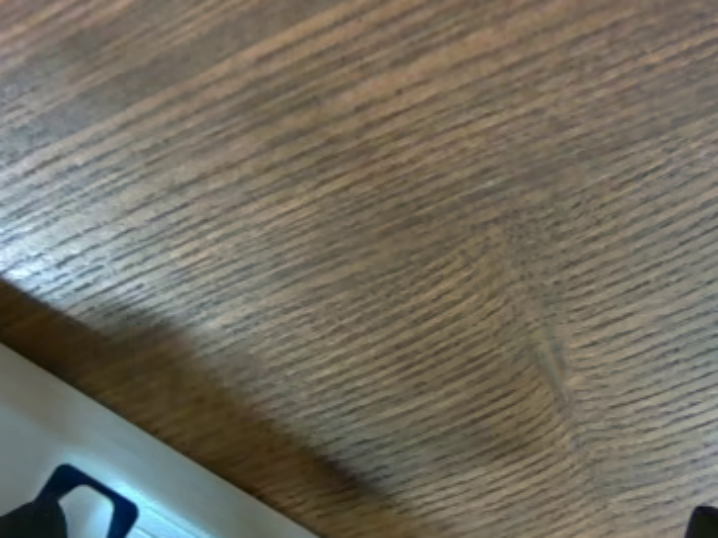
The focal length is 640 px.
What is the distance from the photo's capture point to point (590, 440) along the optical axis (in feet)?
0.381

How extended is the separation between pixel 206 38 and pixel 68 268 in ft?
0.158

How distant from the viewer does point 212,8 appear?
111 mm

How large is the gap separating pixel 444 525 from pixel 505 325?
0.041 m

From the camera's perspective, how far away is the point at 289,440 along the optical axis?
12.0cm

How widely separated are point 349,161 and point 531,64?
3.5cm

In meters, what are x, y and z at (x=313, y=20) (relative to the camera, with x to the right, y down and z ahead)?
(-0.008, -0.042, 0.110)

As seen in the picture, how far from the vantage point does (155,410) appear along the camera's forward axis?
12.1 cm

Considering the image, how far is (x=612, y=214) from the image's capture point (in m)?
0.111

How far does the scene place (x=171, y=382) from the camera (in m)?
0.120

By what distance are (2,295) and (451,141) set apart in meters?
0.087

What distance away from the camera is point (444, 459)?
0.389 feet

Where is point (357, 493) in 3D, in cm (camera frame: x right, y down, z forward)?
(0.0, 4.3, 12.1)

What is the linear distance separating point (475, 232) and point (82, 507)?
8.0 cm

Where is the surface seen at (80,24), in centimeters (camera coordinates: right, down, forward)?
(-4.8, -4.2, 11.2)

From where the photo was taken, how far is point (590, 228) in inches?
4.38

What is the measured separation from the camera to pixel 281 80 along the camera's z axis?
111 mm

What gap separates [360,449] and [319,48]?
7.2cm
